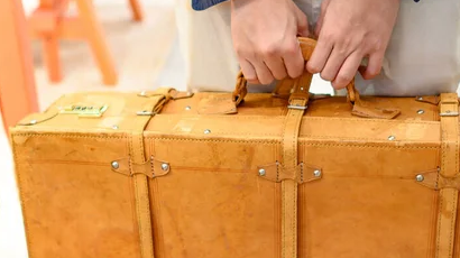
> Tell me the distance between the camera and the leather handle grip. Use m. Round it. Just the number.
1.5
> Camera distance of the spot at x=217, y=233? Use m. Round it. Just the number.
1.5
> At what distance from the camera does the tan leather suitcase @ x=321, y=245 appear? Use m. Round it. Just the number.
1.5
